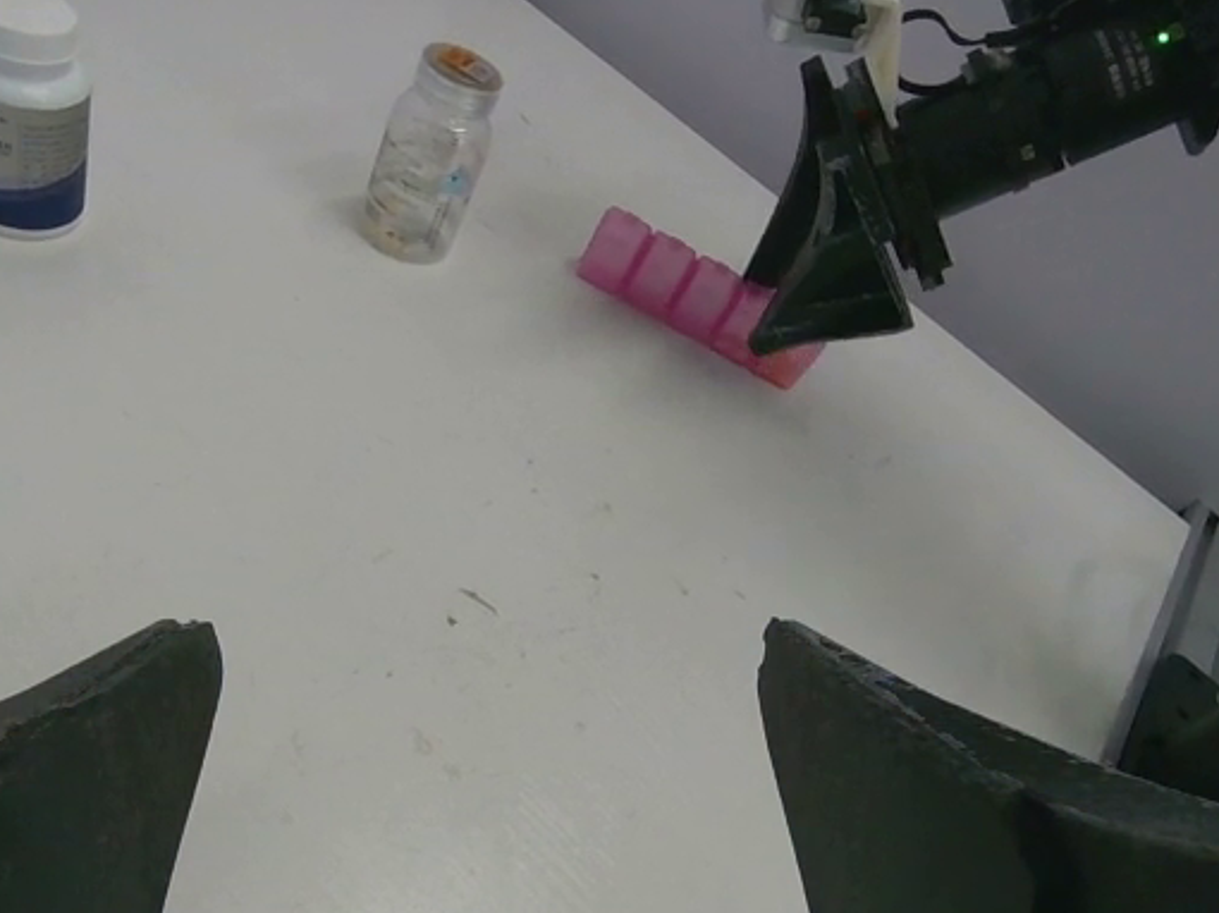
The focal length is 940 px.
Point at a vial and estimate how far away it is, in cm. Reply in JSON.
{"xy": [429, 163], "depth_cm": 44.2}
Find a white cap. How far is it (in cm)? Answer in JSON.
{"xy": [15, 20], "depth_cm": 33.6}
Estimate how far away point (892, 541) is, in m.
0.482
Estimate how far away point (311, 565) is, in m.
0.342
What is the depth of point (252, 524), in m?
0.344
